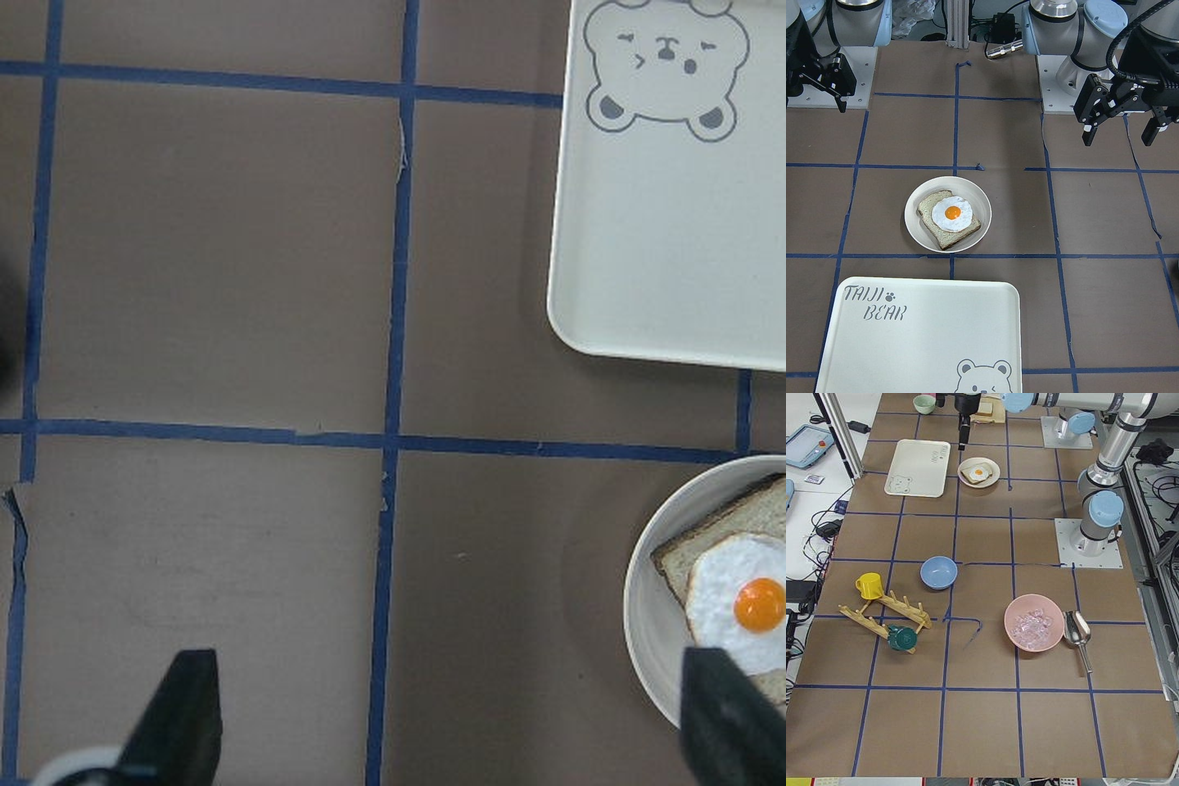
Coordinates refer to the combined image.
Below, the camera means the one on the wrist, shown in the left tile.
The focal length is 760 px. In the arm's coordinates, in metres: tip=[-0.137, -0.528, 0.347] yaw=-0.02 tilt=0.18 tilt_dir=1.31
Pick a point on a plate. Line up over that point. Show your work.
Plate: at (658, 657)
Going straight down, the gripper lands at: (386, 516)
Gap right in the picture ~ 0.178 m
Gap up in the picture ~ -0.097 m
Picture right, in the arm's axes = (cos(yaw), sin(yaw)) = (cos(-0.02), sin(-0.02)) = (1.000, -0.020)
Picture up, in the arm's axes = (-sin(yaw), cos(yaw)) = (0.020, 1.000)
Move = gap right * picture right + gap up * picture up = 0.178 * (1.000, -0.020) + (-0.097) * (0.020, 1.000) = (0.176, -0.101) m
New position = tip + move = (-0.137, -0.528) + (0.176, -0.101) = (0.039, -0.629) m
Distance to move = sqrt(0.176**2 + (-0.101)**2) = 0.203 m
Lined up to begin with (within 0.02 m)? 0.203 >= 0.02, so no
